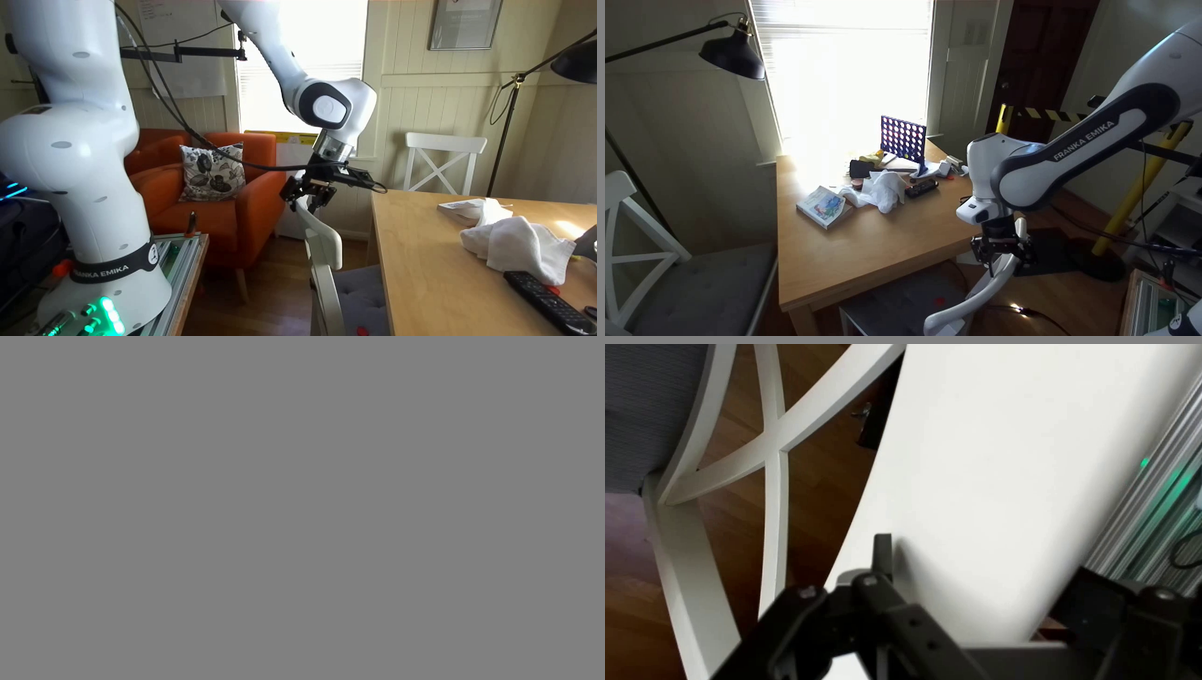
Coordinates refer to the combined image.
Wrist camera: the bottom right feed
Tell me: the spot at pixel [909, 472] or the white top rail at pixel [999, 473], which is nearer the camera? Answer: That's the white top rail at pixel [999, 473].
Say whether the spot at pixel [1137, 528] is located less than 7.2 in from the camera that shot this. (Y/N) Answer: N
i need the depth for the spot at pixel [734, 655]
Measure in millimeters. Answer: Its depth is about 90 mm.
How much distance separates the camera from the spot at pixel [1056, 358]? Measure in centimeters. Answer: It's roughly 11.6 cm from the lens.
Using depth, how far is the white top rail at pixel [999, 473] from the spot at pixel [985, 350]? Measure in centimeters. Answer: About 4.1 cm, straight-line.
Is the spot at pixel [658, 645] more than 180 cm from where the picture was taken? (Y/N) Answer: N
